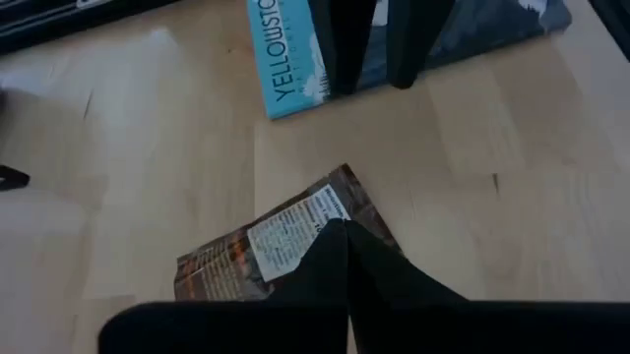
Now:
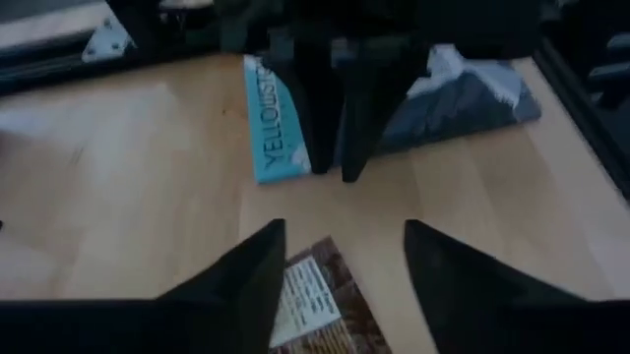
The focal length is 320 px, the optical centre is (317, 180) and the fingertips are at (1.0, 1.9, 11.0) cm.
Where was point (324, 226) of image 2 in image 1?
[340, 155]
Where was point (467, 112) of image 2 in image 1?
[487, 25]
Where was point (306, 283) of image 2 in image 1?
[325, 210]
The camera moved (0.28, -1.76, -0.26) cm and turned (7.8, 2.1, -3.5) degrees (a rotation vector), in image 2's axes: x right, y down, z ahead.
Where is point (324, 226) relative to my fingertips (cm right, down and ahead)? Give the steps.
In image 1: (340, 155)
Lens distortion: small
With the camera's turn undone = (340, 155) rotated by (-7.8, -2.1, 3.5) degrees = (328, 200)
Shift in y = 200 - 226 = -26 px
Pixels from centre = 200 - 180 = 20 px
Depth = (focal length * move down - pixels from centre * move ahead) / shift = (320 * (-1.76) - 20 * (-0.26)) / (-26) = (-563.2 - (-5.2)) / (-26) = -558 / (-26) = 21.5 cm
Right of the camera = (x - centre x) * depth / focal length = (324 - 317) * 21.5 / 320 = 0.5 cm
Down from the camera = (y - centre y) * depth / focal length = (226 - 180) * 21.5 / 320 = 3.1 cm
Offset = (right, down, depth) - fingertips = (0.5, 3.1, 21.5) - (1.0, 1.9, 11.0) = (-0.5, 1.2, 10.5) cm
Between the fingers? no
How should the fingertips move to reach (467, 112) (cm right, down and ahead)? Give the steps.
In image 1: (487, 25)
Lens distortion: small
With the camera's turn undone = (487, 25) rotated by (-7.8, -2.1, 3.5) degrees = (471, 87)
Shift in y = 87 - 112 = -25 px
Pixels from centre = 87 - 180 = -93 px
Depth = (focal length * move down - pixels from centre * move ahead) / shift = (320 * (-1.76) - (-93) * (-0.26)) / (-25) = (-563.2 - 24.18) / (-25) = -587.38 / (-25) = 23.5 cm
Right of the camera = (x - centre x) * depth / focal length = (467 - 317) * 23.5 / 320 = 11.0 cm
Down from the camera = (y - centre y) * depth / focal length = (112 - 180) * 23.5 / 320 = -5.0 cm
Offset = (right, down, depth) - fingertips = (11.0, -5.0, 23.5) - (1.0, 1.9, 11.0) = (10.0, -6.9, 12.5) cm
Between the fingers? no
